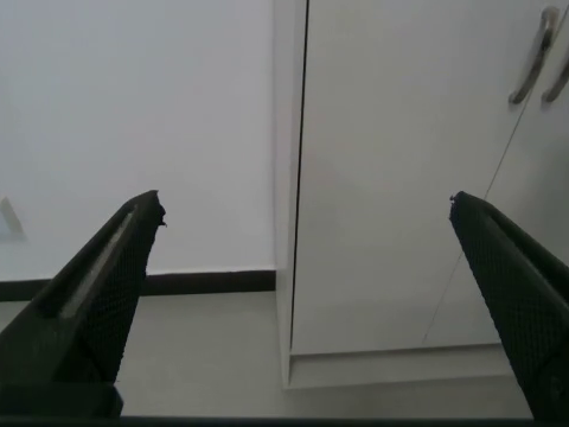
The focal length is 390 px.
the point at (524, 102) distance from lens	0.40 metres
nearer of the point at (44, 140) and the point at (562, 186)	The point at (562, 186)
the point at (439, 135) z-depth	0.41 metres
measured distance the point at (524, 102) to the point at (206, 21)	0.42 metres
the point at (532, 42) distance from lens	0.36 metres
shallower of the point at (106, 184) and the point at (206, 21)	The point at (206, 21)
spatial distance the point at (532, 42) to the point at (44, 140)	0.68 metres
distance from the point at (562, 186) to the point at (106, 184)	0.69 metres
